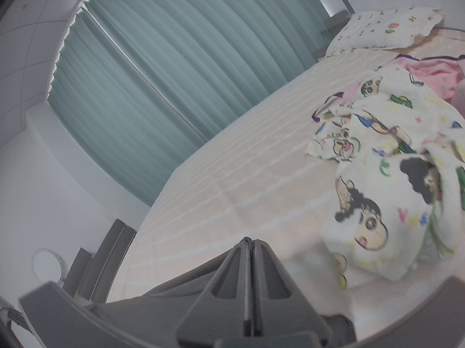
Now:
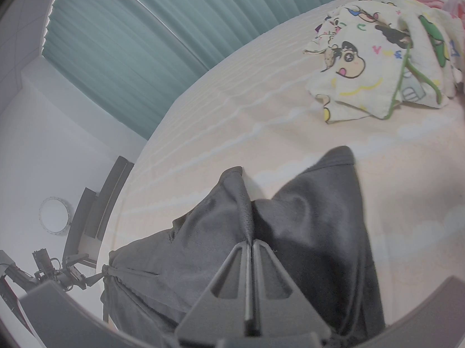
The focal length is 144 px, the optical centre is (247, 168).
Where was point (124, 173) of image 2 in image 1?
[121, 238]
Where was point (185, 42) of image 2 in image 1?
[182, 113]
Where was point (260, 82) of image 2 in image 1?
[264, 196]
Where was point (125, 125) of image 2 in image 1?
[124, 188]
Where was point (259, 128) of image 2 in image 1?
hidden
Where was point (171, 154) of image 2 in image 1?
[175, 261]
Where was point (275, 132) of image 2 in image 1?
hidden
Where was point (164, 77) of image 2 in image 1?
[162, 146]
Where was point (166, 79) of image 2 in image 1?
[165, 147]
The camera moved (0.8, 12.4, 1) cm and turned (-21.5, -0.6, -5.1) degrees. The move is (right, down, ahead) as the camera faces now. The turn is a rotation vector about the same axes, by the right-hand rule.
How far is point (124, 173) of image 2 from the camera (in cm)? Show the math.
In image 1: (121, 238)
Lens distortion: too large to triangulate
Depth by eye ≈ 170.8 cm
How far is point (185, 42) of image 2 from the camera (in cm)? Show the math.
In image 1: (182, 113)
Lens distortion: too large to triangulate
Depth by eye ≈ 102.4 cm
